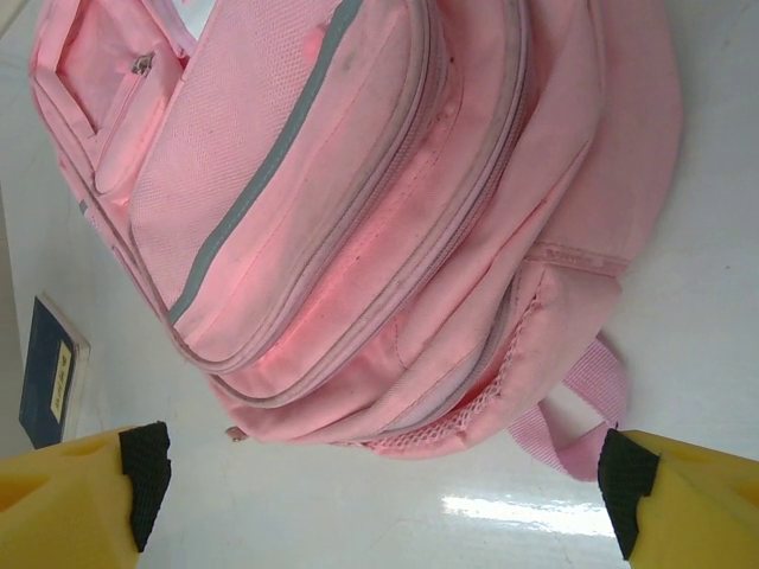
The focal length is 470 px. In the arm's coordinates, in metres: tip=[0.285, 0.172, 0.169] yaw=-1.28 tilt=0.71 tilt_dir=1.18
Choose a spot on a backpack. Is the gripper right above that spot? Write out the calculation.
Backpack: pixel (377, 208)
Where the gripper would land: (524, 367)
Gap right in the image ~ -0.054 m
Gap up in the image ~ 0.060 m
Image right, in the arm's axes = (cos(yaw), sin(yaw)) = (cos(-1.28), sin(-1.28)) = (0.287, -0.958)
Image up, in the arm's axes = (-sin(yaw), cos(yaw)) = (0.958, 0.287)
Move = gap right * image right + gap up * image up = -0.054 * (0.287, -0.958) + 0.060 * (0.958, 0.287) = (0.042, 0.069) m
New position = tip + move = (0.285, 0.172) + (0.042, 0.069) = (0.327, 0.241) m
Length of the move = sqrt(0.042**2 + 0.069**2) = 0.081 m
Lined up (within 0.02 m)? 0.081 >= 0.02, so no
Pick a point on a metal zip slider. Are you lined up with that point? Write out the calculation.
Metal zip slider: pixel (140, 68)
Where the gripper would land: (524, 367)
Gap right in the image ~ -0.230 m
Gap up in the image ~ 0.159 m
Image right, in the arm's axes = (cos(yaw), sin(yaw)) = (cos(-1.28), sin(-1.28)) = (0.287, -0.958)
Image up, in the arm's axes = (-sin(yaw), cos(yaw)) = (0.958, 0.287)
Move = gap right * image right + gap up * image up = -0.230 * (0.287, -0.958) + 0.159 * (0.958, 0.287) = (0.086, 0.266) m
New position = tip + move = (0.285, 0.172) + (0.086, 0.266) = (0.371, 0.438) m
Length of the move = sqrt(0.086**2 + 0.266**2) = 0.280 m
Lined up (within 0.02 m)? 0.280 >= 0.02, so no
